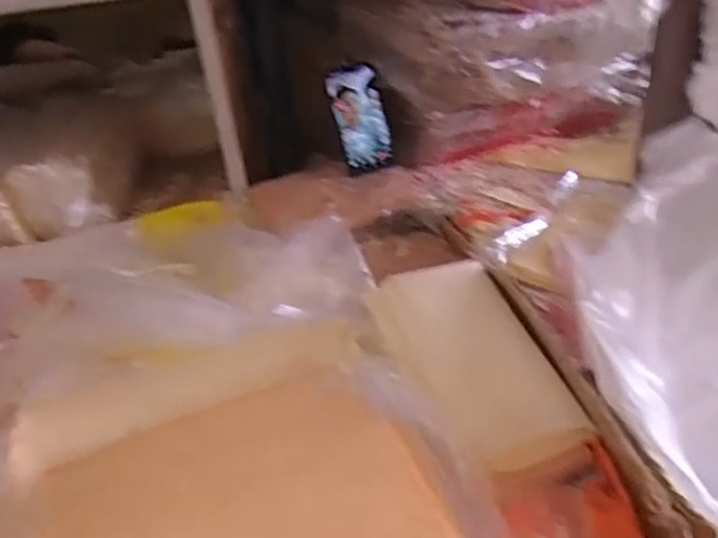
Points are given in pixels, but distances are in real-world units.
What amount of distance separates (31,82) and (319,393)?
3.947ft

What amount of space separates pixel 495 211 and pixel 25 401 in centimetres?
59.3

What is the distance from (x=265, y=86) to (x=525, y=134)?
602mm

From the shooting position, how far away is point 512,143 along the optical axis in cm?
102.0

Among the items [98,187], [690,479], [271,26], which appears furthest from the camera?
[271,26]

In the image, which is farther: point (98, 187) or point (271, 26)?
point (271, 26)

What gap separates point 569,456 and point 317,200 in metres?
0.487

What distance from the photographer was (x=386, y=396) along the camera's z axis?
1.852 feet

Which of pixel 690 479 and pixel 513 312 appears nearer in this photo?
pixel 690 479

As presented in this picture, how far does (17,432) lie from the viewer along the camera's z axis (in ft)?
2.125

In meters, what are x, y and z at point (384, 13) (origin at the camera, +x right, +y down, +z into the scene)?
(0.037, -0.369, 0.960)

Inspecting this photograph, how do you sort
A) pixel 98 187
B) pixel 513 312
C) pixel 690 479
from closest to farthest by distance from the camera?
pixel 690 479, pixel 513 312, pixel 98 187

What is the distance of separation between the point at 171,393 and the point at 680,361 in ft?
1.547

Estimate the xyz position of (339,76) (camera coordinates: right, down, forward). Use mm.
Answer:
(-28, -277, 958)

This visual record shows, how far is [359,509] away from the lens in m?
0.473

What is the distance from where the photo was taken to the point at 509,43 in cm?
87.6

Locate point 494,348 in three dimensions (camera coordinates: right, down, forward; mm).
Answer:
(130, 76, 640)

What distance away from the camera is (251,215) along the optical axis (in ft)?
3.107

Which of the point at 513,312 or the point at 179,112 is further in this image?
the point at 179,112

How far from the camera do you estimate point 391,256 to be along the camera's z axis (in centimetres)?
85.0

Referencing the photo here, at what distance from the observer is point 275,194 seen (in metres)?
0.958

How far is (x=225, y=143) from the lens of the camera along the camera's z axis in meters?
0.950

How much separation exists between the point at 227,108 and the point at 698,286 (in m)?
0.679
